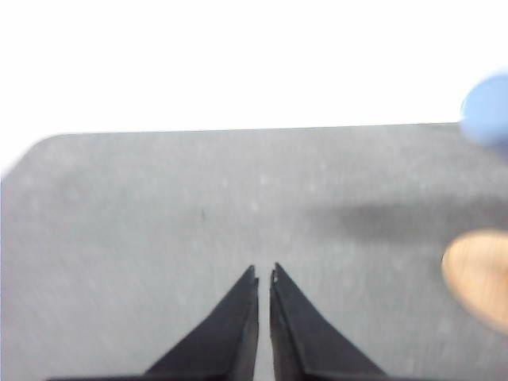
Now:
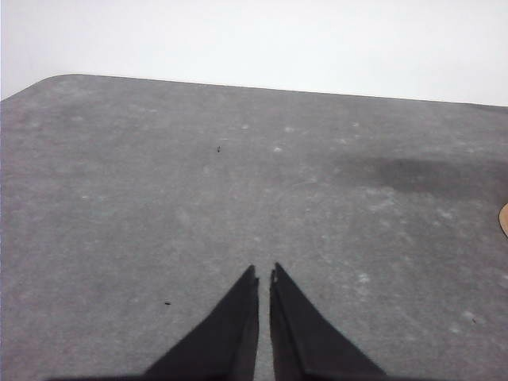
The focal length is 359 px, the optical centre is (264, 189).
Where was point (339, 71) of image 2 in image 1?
[305, 108]
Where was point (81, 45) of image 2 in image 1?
[63, 109]
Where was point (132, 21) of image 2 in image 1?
[108, 84]
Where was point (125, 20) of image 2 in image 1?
[102, 84]
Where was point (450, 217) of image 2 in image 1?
[401, 268]
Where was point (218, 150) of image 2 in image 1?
[203, 215]
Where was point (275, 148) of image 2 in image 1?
[253, 206]
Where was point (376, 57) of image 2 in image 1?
[337, 94]
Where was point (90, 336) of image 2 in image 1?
out of view
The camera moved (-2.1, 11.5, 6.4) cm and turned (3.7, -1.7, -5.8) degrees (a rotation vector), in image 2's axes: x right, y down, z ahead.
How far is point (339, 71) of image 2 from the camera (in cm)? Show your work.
Match in image 1: (305, 108)
Lens distortion: small
With the camera's turn undone = (305, 108) rotated by (-3.7, 1.7, 5.8) degrees = (322, 137)
Parallax in y = 137 − 71 = 66 px
Pixels from centre = 137 − 189 = -52 px
Depth = (focal length × move down − pixels from centre × move ahead) ÷ parallax = (359 × 11.5 − (-52) × 6.4) ÷ 66 = (4128.5 − (-332.8)) ÷ 66 = 4461.3 ÷ 66 = 67.6 cm
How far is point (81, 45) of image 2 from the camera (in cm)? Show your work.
Match in image 1: (63, 109)
Lens distortion: small
With the camera's turn undone = (63, 109) rotated by (-3.7, 1.7, 5.8) degrees = (87, 115)
Parallax in y = 115 − 45 = 70 px
Pixels from centre = 115 − 189 = -74 px
Depth = (focal length × move down − pixels from centre × move ahead) ÷ parallax = (359 × 11.5 − (-74) × 6.4) ÷ 70 = (4128.5 − (-473.6)) ÷ 70 = 4602.1 ÷ 70 = 65.7 cm
